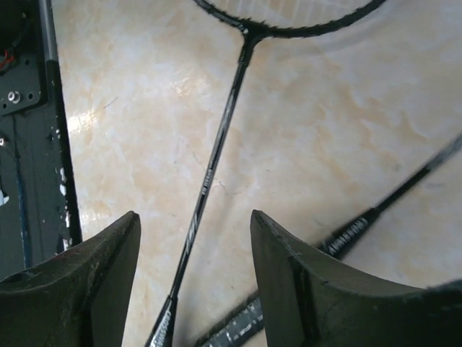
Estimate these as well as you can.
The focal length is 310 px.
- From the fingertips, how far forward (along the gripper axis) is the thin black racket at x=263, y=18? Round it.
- about 8 in
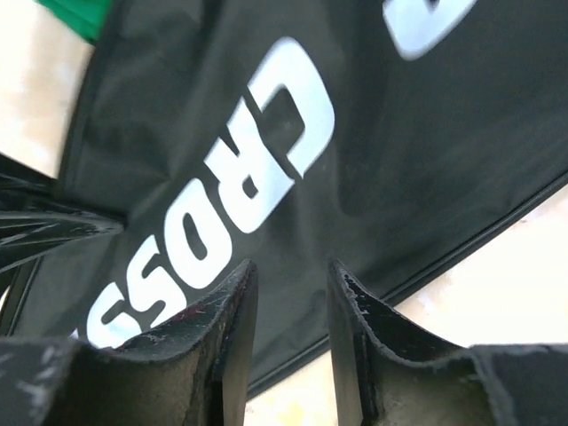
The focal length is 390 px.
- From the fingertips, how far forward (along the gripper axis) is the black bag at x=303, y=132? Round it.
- about 3 in
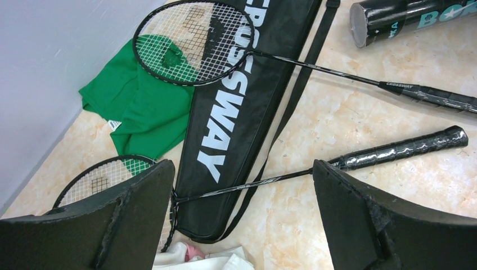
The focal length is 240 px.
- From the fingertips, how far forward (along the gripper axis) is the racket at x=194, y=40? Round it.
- about 14 in
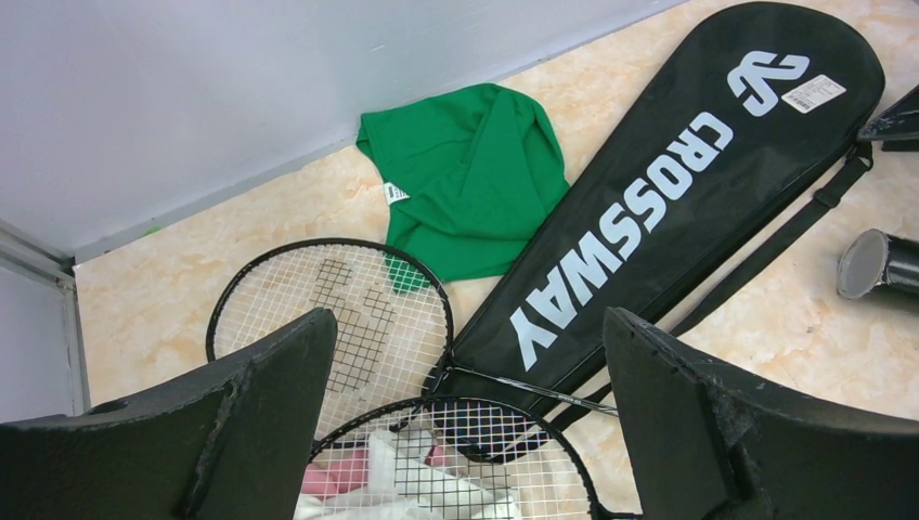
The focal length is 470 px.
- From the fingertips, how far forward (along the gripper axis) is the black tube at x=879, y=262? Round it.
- about 7 in
